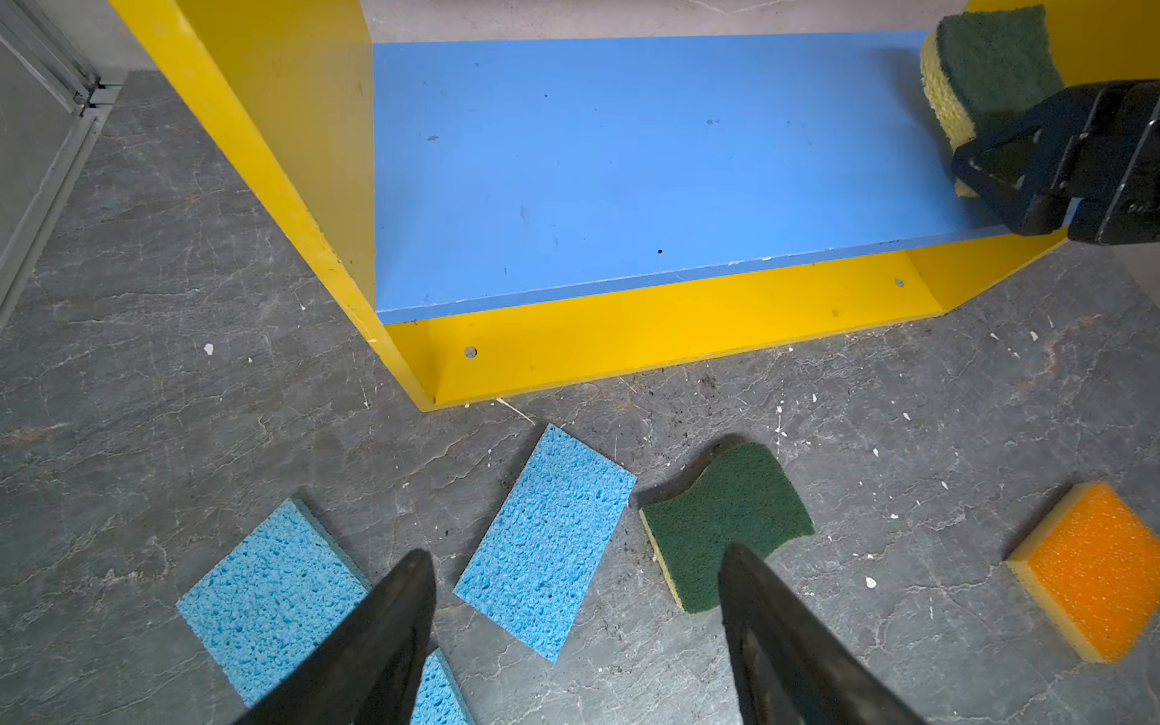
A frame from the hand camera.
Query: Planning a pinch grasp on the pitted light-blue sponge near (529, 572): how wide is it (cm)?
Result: around 7.4 centimeters
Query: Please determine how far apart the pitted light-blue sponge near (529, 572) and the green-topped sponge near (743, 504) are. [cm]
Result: around 15.5 centimeters
